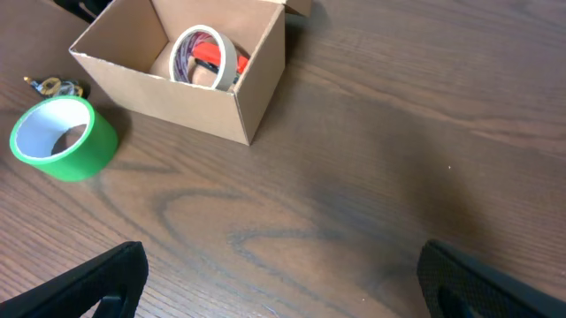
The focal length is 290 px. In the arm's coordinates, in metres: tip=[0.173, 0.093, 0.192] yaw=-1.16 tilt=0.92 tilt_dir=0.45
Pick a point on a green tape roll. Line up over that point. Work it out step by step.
Green tape roll: at (64, 111)
Spot straight below the gripper: (289, 294)
Error right in the picture ≈ -0.270 m
Error up in the picture ≈ 0.194 m
Picture right, in the arm's axes = (cos(yaw), sin(yaw)) = (cos(-1.16), sin(-1.16)) = (0.399, -0.917)
Picture up, in the arm's axes = (-sin(yaw), cos(yaw)) = (0.917, 0.399)
Move = error right × picture right + error up × picture up = -0.270 × (0.399, -0.917) + 0.194 × (0.917, 0.399) = (0.070, 0.325) m
New position = tip + move = (0.173, 0.093) + (0.070, 0.325) = (0.243, 0.418) m
Distance to move = √(0.070² + 0.325²) = 0.332 m
Lined up to begin with (within 0.02 m)? 0.332 ≥ 0.02, so no
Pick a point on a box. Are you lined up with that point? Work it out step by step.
Box: at (120, 49)
Spot straight below the gripper: (289, 294)
Error right in the picture ≈ -0.208 m
Error up in the picture ≈ 0.269 m
Picture right, in the arm's axes = (cos(yaw), sin(yaw)) = (cos(-1.16), sin(-1.16)) = (0.399, -0.917)
Picture up, in the arm's axes = (-sin(yaw), cos(yaw)) = (0.917, 0.399)
Move = error right × picture right + error up × picture up = -0.208 × (0.399, -0.917) + 0.269 × (0.917, 0.399) = (0.164, 0.298) m
New position = tip + move = (0.173, 0.093) + (0.164, 0.298) = (0.337, 0.391) m
Distance to move = √(0.164² + 0.298²) = 0.340 m
Lined up (within 0.02 m)? 0.340 ≥ 0.02, so no
